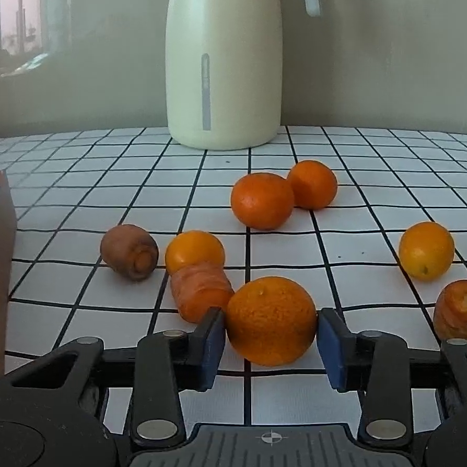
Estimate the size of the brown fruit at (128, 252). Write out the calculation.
Actual span ~ 2.9 cm
Edges: (118, 273), (141, 227)
Apparent span = sqrt((141 - 118)**2 + (273 - 227)**2) = 51 px
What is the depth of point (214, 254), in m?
0.203
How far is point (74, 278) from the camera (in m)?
0.210
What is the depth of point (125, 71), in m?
0.490
